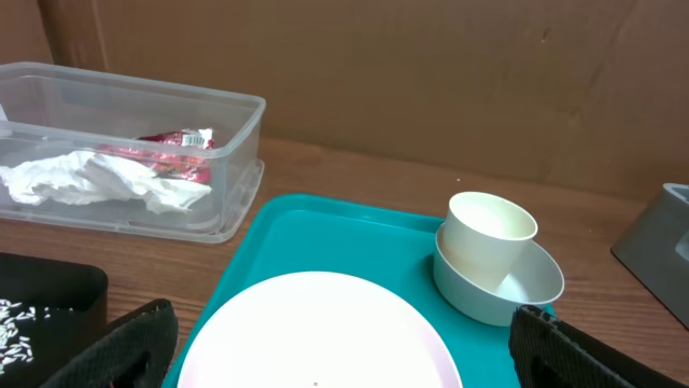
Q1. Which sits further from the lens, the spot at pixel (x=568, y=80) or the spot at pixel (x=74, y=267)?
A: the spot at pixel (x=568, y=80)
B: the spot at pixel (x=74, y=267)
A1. A: the spot at pixel (x=568, y=80)

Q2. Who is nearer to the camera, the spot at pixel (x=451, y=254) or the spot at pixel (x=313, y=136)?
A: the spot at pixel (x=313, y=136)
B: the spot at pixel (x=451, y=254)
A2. B: the spot at pixel (x=451, y=254)

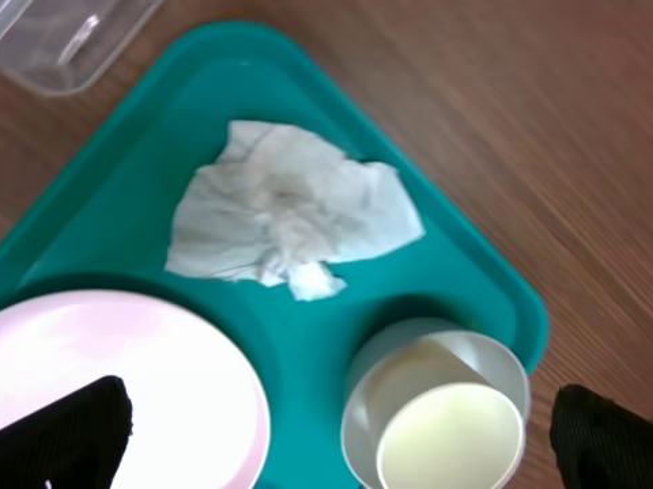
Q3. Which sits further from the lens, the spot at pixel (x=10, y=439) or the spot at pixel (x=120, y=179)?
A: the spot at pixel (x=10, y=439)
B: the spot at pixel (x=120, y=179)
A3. B: the spot at pixel (x=120, y=179)

